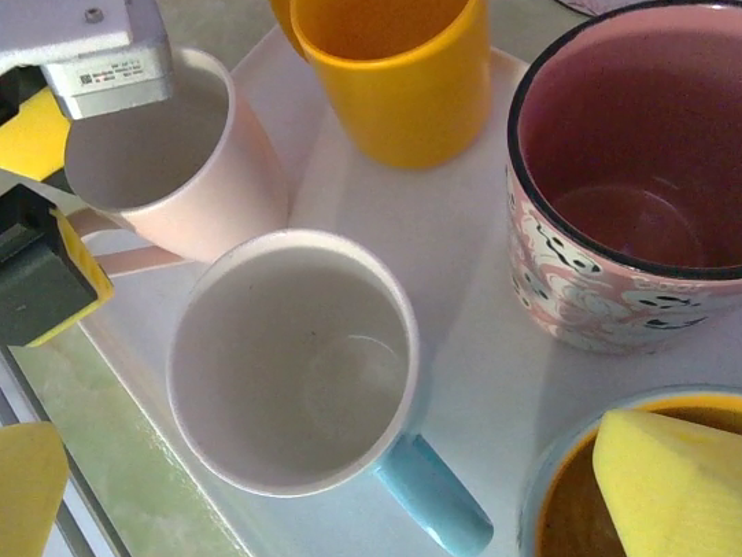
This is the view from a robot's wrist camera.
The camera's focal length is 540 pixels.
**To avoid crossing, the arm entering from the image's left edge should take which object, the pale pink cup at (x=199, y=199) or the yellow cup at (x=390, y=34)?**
The pale pink cup

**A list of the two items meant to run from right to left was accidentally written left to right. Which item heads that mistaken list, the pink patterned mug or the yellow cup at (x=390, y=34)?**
The yellow cup

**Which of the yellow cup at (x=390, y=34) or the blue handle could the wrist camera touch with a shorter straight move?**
The blue handle

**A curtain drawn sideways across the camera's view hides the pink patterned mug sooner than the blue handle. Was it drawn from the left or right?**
Right

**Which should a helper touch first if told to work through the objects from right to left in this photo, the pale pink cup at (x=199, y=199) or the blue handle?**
The blue handle

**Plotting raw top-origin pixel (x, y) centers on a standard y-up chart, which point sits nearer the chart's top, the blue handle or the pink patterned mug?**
The blue handle

